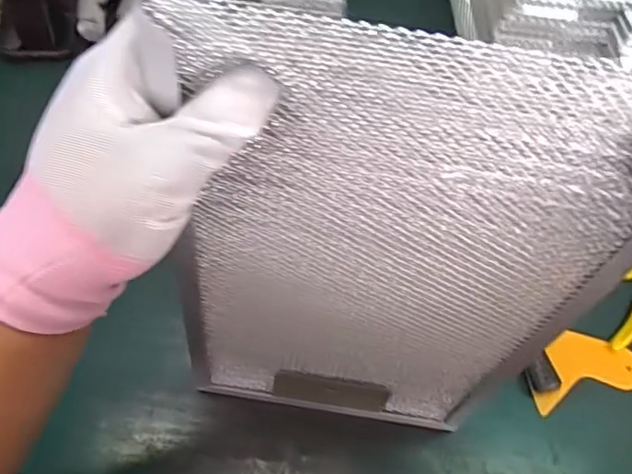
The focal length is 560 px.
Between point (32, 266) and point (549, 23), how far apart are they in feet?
1.799

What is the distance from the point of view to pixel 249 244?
283 millimetres

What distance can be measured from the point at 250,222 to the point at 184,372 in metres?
0.222

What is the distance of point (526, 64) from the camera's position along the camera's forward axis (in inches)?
8.57

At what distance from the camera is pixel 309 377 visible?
41.3cm

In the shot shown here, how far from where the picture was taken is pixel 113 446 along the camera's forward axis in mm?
397

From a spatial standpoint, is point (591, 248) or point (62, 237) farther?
point (591, 248)

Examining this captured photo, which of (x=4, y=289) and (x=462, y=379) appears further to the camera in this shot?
(x=462, y=379)

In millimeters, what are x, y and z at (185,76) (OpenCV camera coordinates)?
(-46, -56, 194)

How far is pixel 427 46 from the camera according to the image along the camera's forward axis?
8.55 inches

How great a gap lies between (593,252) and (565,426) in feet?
0.856

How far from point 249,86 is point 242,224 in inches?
3.70

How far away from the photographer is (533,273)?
0.278 metres

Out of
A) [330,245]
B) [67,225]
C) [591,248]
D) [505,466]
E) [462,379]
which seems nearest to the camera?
[67,225]

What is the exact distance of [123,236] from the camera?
0.645 ft

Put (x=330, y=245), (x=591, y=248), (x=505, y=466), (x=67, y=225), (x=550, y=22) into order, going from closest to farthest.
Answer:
(x=67, y=225) → (x=591, y=248) → (x=330, y=245) → (x=505, y=466) → (x=550, y=22)

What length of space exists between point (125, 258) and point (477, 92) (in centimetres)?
15.1

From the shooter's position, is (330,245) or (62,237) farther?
(330,245)

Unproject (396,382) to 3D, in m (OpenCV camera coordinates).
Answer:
(0.057, 0.104, 0.408)

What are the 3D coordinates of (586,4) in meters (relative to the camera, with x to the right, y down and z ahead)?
(0.281, -0.243, 0.602)

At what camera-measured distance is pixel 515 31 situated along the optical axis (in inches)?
22.83

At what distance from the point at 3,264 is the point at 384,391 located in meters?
0.287

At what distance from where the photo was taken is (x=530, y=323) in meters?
0.308
